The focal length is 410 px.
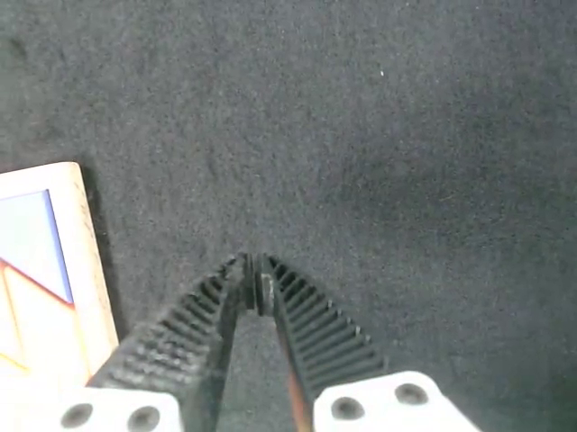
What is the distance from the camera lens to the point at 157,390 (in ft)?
0.266

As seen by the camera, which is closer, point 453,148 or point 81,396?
point 81,396

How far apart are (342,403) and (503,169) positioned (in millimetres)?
126

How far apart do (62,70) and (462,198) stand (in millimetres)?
172

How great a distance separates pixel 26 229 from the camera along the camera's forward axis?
16.7 cm

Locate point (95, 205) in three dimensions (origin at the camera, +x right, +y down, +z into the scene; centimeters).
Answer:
(-8.0, -0.2, 17.4)

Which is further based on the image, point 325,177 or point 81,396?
point 325,177

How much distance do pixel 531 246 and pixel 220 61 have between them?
146 millimetres

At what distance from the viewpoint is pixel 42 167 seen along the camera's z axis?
16.7cm

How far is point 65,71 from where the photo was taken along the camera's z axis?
0.171 meters

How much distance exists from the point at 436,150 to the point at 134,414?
140 millimetres

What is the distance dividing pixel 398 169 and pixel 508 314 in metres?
0.074

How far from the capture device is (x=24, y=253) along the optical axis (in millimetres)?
167

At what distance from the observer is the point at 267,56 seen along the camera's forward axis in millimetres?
166

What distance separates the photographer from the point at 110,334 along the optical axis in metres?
0.172

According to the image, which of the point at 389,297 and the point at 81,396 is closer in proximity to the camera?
the point at 81,396

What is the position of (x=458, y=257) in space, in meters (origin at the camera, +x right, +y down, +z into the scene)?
(0.071, 0.019, 0.167)

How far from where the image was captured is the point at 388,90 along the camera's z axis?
16.4 centimetres

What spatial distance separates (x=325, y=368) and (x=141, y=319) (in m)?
0.113

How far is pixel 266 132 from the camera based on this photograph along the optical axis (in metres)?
0.168

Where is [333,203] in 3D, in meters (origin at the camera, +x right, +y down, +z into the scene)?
(0.020, -0.002, 0.168)
